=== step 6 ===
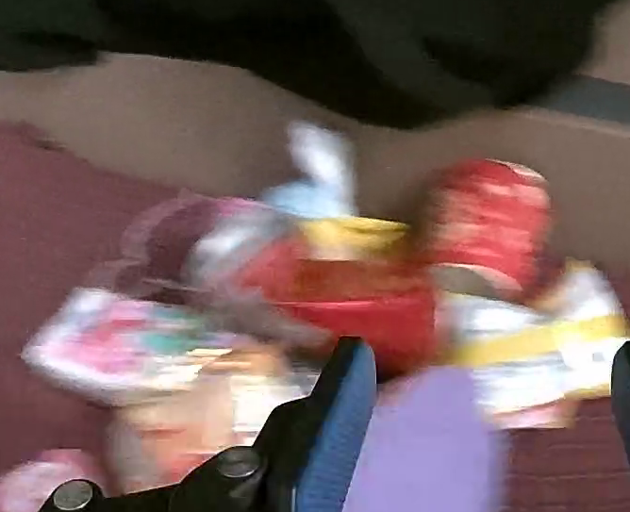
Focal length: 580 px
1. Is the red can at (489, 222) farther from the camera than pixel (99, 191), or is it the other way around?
pixel (99, 191)
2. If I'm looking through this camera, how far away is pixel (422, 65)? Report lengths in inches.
about 10.4 in
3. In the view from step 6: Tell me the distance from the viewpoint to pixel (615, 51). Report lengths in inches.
about 10.5 in
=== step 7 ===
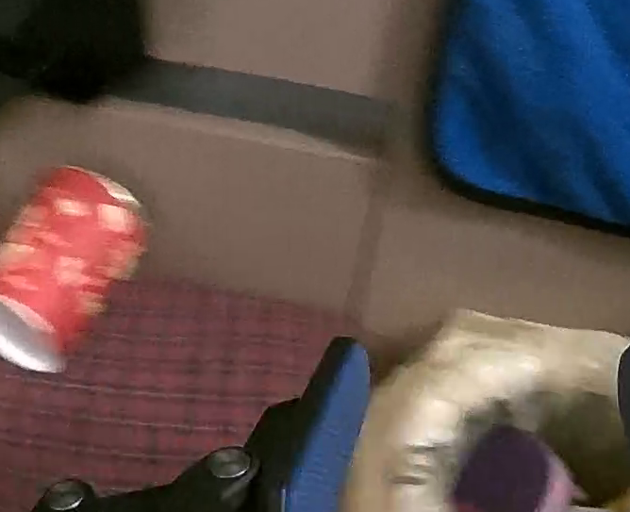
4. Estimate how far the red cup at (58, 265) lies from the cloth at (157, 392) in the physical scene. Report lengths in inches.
about 2.8 in
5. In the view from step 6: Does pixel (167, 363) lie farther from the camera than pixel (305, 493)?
yes
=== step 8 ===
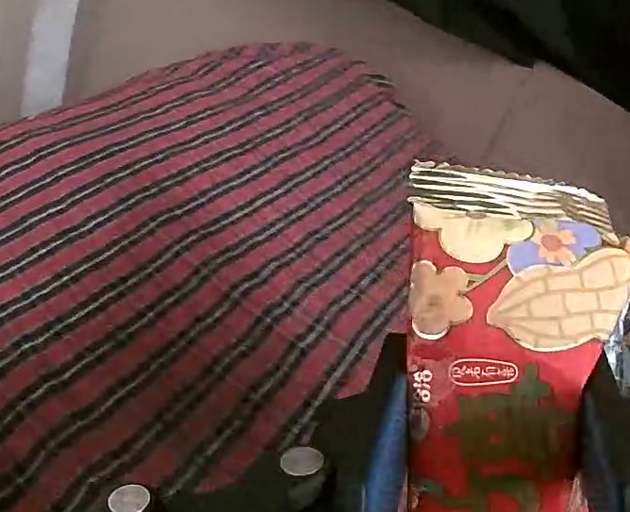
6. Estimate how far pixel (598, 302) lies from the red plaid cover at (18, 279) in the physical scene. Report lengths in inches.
about 7.8 in
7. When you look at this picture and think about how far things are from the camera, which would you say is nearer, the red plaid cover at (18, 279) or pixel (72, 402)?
pixel (72, 402)
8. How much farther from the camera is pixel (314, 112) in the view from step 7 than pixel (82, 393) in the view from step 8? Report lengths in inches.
3.3 in
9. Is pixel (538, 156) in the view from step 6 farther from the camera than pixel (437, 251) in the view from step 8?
yes
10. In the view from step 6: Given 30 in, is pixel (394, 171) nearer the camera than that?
yes
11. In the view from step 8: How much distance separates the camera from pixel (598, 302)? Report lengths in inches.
about 3.9 in
